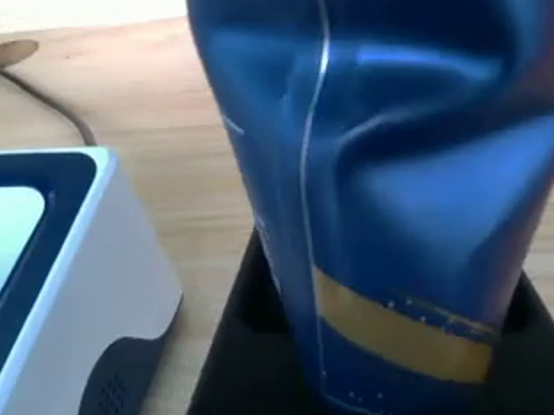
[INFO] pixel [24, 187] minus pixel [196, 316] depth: -3.8 centimeters
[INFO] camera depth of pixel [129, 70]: 36.7 centimeters
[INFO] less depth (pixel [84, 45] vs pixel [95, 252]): Pixel [95, 252]
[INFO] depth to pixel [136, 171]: 28.4 centimeters
